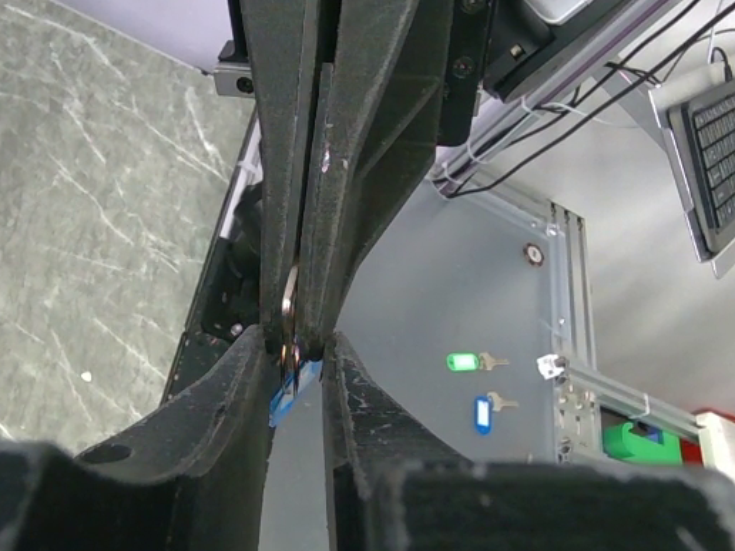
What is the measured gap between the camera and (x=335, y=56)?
12.3 cm

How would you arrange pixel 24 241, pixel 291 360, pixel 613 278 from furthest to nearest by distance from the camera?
pixel 613 278 > pixel 24 241 > pixel 291 360

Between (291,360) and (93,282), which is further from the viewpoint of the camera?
(93,282)

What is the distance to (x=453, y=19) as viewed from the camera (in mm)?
153

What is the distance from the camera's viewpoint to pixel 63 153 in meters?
0.637

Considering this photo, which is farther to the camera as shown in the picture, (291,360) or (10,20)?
(10,20)

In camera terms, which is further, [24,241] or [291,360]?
[24,241]

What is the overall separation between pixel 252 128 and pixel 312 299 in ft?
2.277

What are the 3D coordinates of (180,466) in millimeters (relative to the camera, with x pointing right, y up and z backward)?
(-22, -22, -69)

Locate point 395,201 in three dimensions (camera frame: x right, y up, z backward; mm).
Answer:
(7, 20, -163)

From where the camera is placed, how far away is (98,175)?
64.8 cm

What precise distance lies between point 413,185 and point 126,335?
50.0cm

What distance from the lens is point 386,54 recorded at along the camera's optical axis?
0.123 m

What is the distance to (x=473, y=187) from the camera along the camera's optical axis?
911 mm

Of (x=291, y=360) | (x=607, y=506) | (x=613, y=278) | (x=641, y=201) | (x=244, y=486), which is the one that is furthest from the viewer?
(x=613, y=278)

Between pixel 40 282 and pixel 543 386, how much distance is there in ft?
2.107

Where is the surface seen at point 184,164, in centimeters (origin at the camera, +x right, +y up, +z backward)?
(-21.6, 13.1, -71.1)

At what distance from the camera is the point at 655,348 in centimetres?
166.0

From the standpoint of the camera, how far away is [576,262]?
1012 mm

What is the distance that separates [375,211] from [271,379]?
2.05 inches

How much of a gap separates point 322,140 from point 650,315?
5.151 ft

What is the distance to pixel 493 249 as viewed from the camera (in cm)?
93.1

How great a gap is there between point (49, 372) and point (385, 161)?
1.627 ft
